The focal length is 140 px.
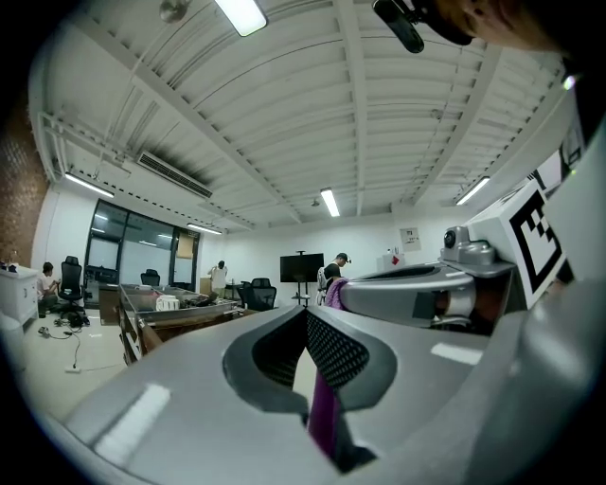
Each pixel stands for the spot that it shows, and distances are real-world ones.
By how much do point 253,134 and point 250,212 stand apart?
2.18 meters

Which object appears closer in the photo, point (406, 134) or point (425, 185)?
point (406, 134)

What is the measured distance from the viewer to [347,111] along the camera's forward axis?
5.030ft

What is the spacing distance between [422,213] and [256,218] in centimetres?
447.0

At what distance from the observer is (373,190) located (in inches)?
120.25

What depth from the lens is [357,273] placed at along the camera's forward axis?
10.701 ft

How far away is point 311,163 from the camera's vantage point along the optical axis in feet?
7.72

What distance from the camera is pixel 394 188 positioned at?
298.2 cm

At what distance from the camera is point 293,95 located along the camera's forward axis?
1325mm

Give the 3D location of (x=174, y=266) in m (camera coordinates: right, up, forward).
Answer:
(-3.912, -1.249, 3.322)

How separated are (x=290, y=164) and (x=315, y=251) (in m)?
2.35

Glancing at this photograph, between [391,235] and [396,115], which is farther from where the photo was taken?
[391,235]

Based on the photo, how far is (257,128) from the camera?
5.492 feet

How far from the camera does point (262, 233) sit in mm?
4453

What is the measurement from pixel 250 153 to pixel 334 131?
4.388ft

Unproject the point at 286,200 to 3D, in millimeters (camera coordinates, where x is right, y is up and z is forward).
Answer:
(-420, 586, 3265)

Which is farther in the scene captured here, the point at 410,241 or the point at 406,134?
the point at 410,241

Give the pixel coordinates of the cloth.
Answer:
(326, 417)
